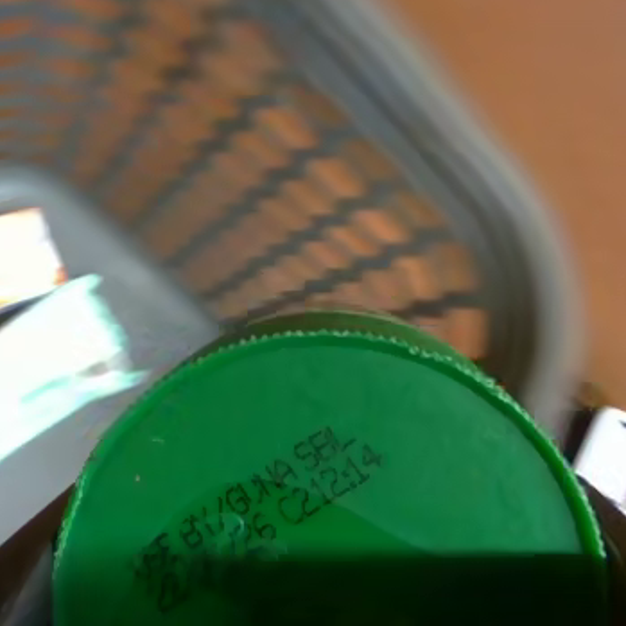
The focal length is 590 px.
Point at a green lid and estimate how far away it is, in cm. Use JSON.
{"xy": [327, 481], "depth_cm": 6.5}
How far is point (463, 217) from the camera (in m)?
0.268
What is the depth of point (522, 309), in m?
0.263
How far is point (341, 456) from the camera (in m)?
0.065
